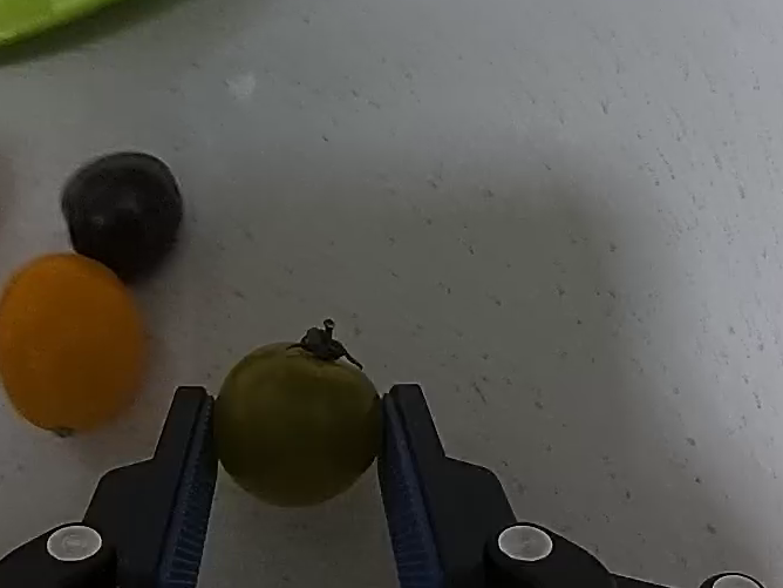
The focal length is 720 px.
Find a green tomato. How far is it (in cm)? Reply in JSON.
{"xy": [295, 424], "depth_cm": 10.5}
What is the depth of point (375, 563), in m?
0.124
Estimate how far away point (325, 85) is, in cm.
19.8
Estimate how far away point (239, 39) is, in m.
0.213
